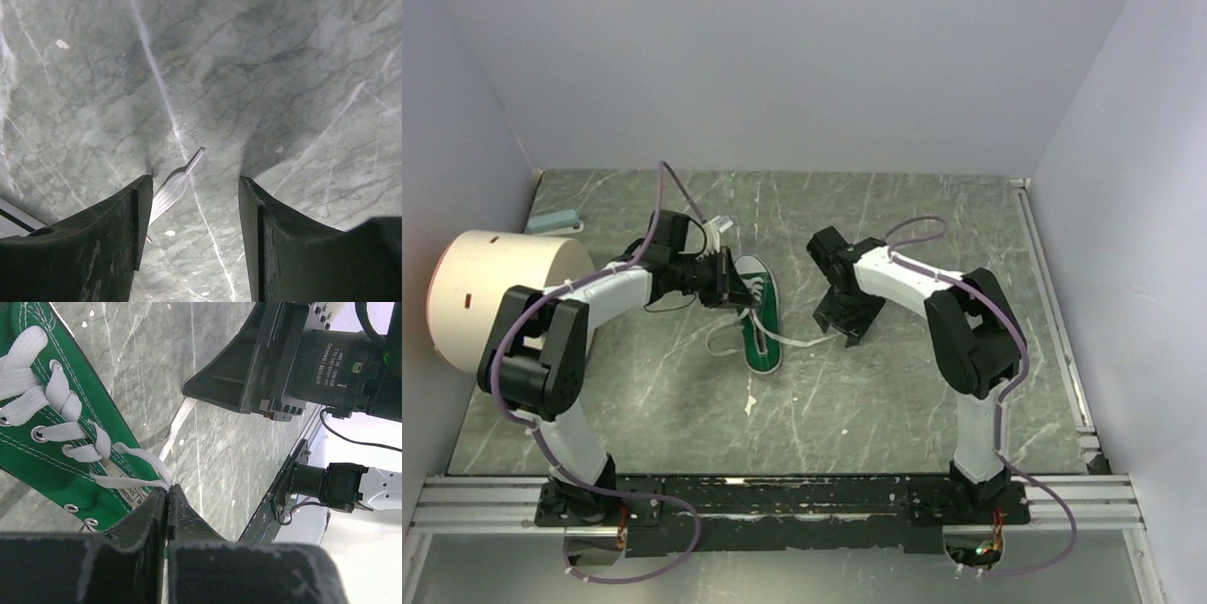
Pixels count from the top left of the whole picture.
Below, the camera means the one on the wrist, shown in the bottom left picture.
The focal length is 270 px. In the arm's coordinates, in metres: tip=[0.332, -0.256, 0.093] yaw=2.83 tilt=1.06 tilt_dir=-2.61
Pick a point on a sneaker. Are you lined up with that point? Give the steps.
Sneaker: pixel (22, 450)
Where the gripper would land if lowered straight down: (127, 475)
Error right in the image ≈ -0.056 m
Error up in the image ≈ 0.022 m
Image right, in the arm's axes = (cos(yaw), sin(yaw)) = (cos(2.83), sin(2.83)) = (-0.952, 0.307)
Image up, in the arm's axes = (-sin(yaw), cos(yaw)) = (-0.307, -0.952)
Move = error right × image right + error up × image up = -0.056 × (-0.952, 0.307) + 0.022 × (-0.307, -0.952) = (0.047, -0.038) m
New position = tip + move = (0.332, -0.256) + (0.047, -0.038) = (0.379, -0.294) m
Length of the move = √(0.047² + (-0.038)²) = 0.060 m
Lined up (within 0.02 m)? 0.060 ≥ 0.02, so no
